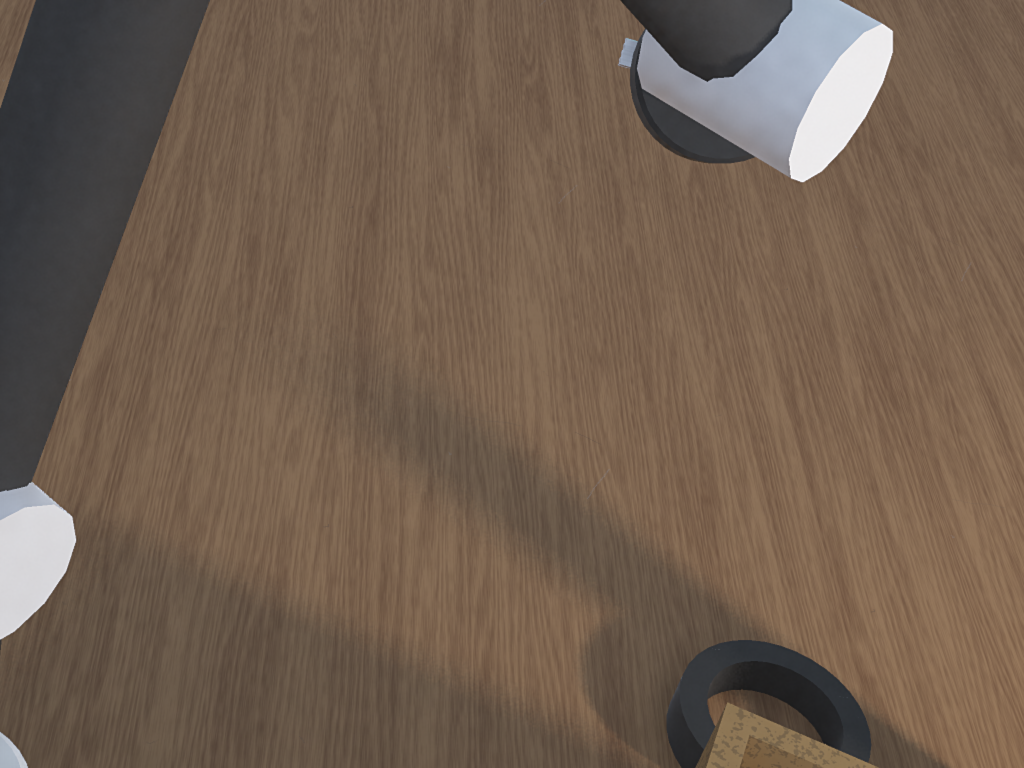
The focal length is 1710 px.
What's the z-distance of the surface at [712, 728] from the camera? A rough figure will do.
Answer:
890 mm.
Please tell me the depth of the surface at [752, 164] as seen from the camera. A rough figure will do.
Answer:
1429 mm.
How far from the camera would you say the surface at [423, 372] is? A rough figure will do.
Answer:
1103 mm.
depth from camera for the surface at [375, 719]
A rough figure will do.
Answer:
872 mm.
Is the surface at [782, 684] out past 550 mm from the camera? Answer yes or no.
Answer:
Yes.
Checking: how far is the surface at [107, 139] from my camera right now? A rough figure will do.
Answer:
558 mm.
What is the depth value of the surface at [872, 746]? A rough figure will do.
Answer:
942 mm.
